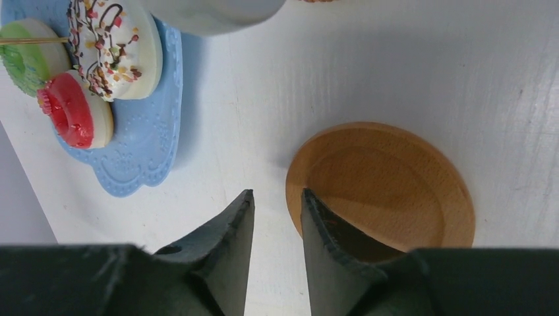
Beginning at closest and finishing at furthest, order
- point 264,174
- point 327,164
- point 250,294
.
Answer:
point 327,164 → point 264,174 → point 250,294

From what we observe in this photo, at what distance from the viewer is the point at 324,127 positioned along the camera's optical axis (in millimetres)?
141

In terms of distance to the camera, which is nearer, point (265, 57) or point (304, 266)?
point (265, 57)

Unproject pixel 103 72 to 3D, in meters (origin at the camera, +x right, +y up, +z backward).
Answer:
(-0.103, 0.051, -0.164)

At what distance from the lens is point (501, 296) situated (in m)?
0.030

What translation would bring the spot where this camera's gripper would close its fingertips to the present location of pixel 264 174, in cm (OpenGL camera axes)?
(-0.9, 0.9, -2.7)

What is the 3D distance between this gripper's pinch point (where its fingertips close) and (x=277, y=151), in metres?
0.027

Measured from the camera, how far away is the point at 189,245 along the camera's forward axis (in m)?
0.076

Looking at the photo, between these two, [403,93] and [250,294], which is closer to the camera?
[403,93]

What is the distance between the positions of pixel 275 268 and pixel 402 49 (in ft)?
0.530

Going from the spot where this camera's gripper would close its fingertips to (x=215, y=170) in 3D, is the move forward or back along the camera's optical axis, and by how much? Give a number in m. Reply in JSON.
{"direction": "forward", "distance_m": 0.053}

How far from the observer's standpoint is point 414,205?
0.410 feet

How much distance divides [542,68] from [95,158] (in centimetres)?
33.0

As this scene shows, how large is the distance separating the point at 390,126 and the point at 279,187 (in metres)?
0.077

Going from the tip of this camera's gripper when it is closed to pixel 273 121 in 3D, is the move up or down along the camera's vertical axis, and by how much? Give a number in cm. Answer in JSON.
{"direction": "up", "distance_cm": 3.9}

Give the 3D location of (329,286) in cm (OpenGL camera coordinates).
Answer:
(1.3, -3.3, -7.5)

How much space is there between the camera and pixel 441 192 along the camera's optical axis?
0.384 feet

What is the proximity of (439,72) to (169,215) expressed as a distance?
244 millimetres

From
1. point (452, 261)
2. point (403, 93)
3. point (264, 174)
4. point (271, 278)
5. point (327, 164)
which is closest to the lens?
point (452, 261)

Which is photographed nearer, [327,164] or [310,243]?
[310,243]

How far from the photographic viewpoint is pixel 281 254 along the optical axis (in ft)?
0.638

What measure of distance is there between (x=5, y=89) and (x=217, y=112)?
0.448m

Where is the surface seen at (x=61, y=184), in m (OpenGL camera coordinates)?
(-0.337, -0.036, -0.435)

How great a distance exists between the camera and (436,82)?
0.107 m

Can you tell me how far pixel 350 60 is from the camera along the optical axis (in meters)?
0.122

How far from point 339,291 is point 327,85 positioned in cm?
9.4

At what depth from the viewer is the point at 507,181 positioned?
10.5cm
